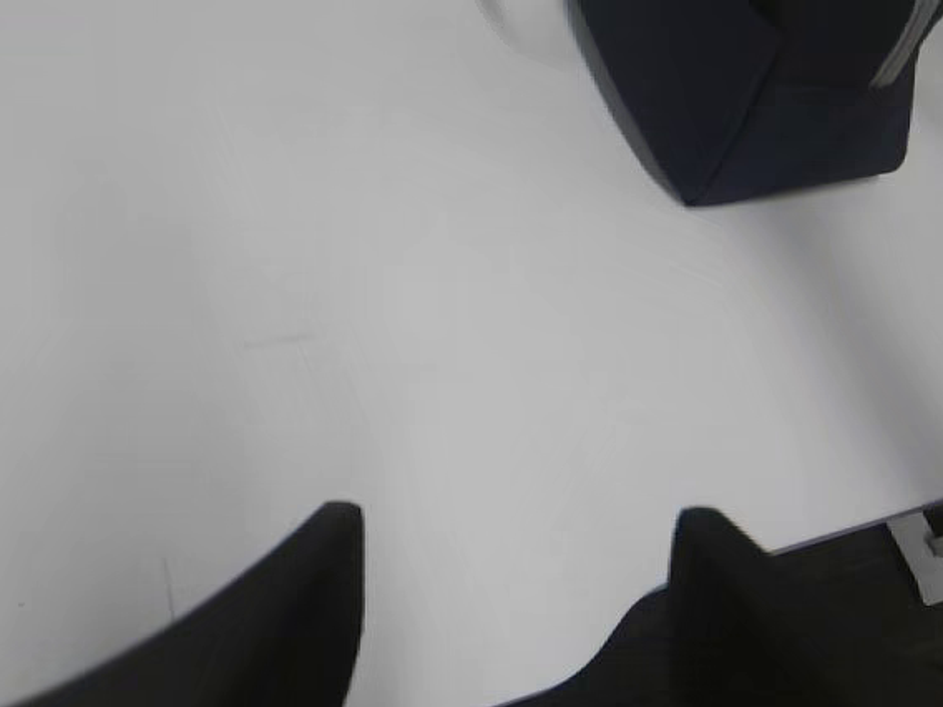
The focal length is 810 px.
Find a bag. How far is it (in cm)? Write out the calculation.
Pixel: (751, 98)
Opposite edges: (610, 102), (910, 102)
Size in the image = 910 − 610 = 300 px
Real size ≈ 16.5 cm
Depth = focal length × real size ÷ size in the image = 810 × 16.5 ÷ 300 = 44.5 cm
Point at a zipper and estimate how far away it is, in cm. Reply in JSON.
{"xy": [887, 67], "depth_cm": 42.5}
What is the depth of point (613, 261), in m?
0.422
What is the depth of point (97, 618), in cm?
30.7
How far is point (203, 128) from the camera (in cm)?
43.7
